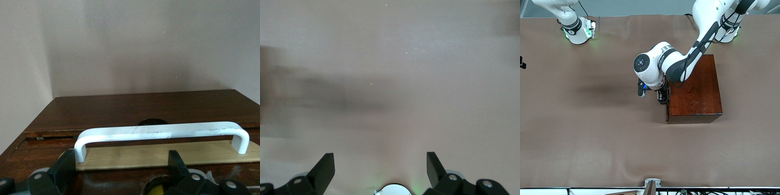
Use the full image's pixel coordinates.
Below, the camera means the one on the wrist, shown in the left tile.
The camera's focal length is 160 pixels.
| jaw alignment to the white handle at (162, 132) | 37 mm to the right / 36 mm up |
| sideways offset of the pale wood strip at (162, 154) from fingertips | 41 mm to the right |
